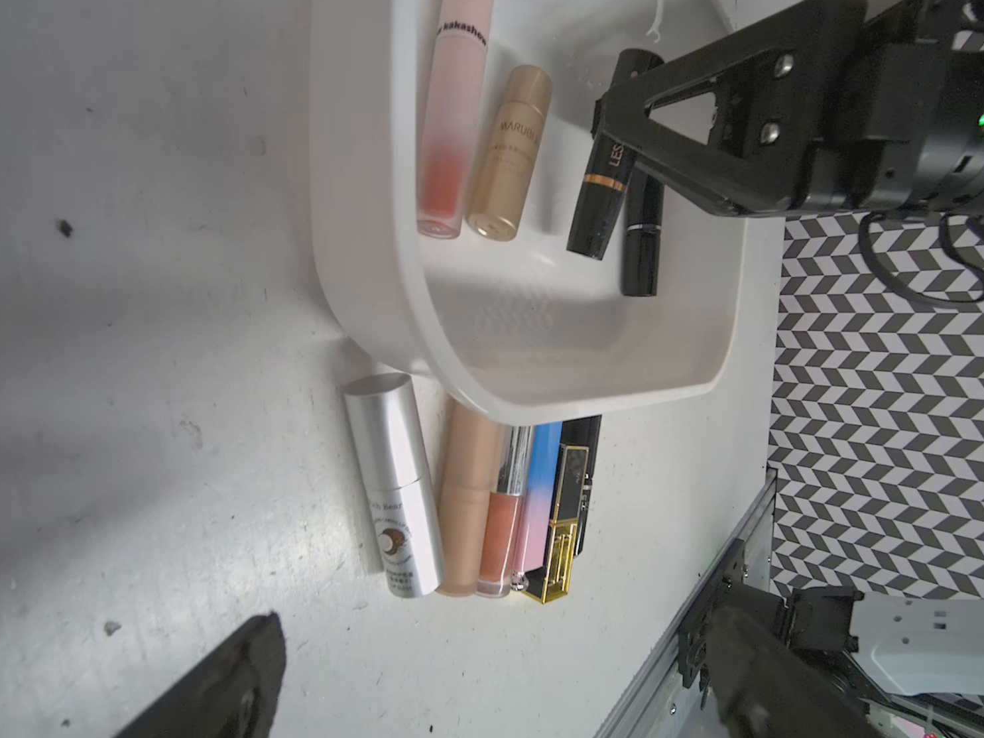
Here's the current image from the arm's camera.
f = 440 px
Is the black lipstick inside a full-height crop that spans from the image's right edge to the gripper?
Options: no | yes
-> yes
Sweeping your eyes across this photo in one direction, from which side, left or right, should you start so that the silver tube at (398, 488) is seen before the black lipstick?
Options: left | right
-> left
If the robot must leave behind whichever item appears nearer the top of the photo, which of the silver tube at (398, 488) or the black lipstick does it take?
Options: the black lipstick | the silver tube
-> the silver tube
